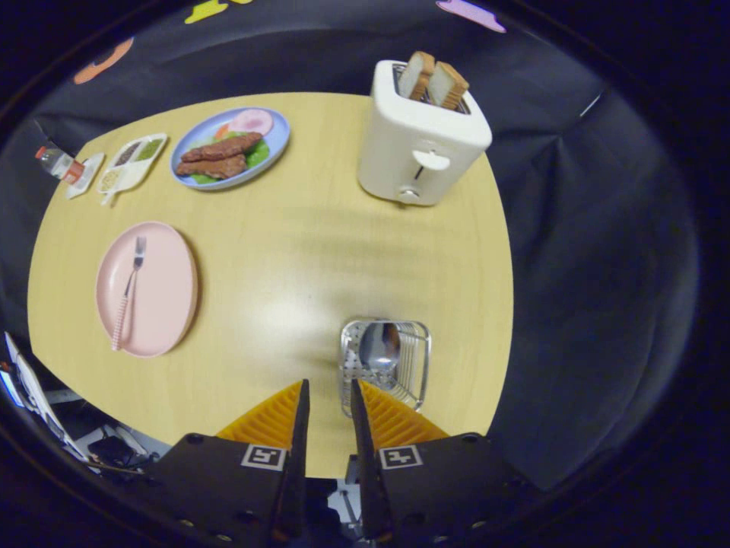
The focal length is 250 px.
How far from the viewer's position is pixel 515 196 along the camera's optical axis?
2.327 ft

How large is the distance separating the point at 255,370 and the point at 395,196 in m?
0.325

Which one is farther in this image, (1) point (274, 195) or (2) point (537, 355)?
(2) point (537, 355)

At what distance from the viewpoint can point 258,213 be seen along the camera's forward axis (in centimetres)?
31.2

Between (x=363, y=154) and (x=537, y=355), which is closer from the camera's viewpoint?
(x=363, y=154)

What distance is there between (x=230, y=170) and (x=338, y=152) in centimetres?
17.5

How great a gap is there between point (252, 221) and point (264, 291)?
0.115m

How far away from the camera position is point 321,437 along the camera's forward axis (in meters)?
0.262

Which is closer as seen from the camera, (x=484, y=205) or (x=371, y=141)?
(x=371, y=141)

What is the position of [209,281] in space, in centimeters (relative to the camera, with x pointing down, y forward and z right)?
(1.1, 28.0, -20.7)

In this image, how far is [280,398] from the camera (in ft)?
0.352

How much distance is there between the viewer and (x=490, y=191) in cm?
38.9

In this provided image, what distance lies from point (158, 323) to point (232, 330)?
0.399ft

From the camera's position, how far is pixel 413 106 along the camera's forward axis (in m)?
0.181

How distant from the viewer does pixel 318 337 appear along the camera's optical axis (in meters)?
0.294

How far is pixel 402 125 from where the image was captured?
18.6 cm

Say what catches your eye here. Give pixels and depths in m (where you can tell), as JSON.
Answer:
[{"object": "pink plate", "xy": [169, 293], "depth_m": 0.258}, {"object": "wooden desk", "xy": [301, 251], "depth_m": 0.312}, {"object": "spoon", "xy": [382, 352]}, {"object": "toaster", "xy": [418, 145], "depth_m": 0.209}, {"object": "wire holder", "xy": [418, 358]}, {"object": "fork", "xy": [128, 293]}]

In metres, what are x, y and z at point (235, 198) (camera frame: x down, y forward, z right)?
(-0.131, 0.310, -0.188)
